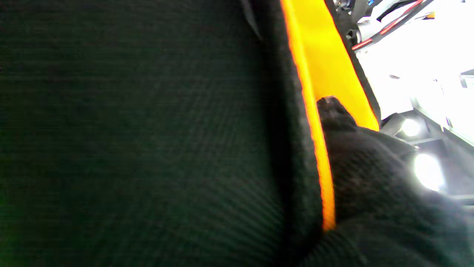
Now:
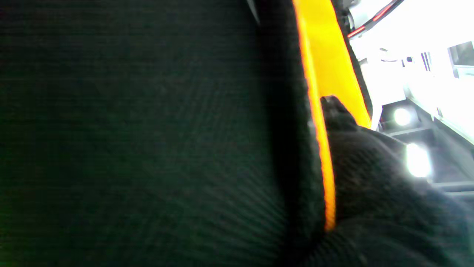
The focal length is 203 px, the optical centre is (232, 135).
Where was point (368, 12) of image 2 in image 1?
[373, 32]
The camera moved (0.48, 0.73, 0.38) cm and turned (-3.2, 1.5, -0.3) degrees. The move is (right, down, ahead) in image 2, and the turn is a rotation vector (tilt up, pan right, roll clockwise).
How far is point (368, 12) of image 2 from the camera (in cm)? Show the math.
In image 1: (373, 32)
Lens distortion: small
Without the rotation = (373, 32) rotated by (3.2, -1.5, 0.3) degrees = (370, 20)
Shift in y = 20 − 12 = 8 px, too small to triangulate
Estimated depth ≈ 24.3 cm
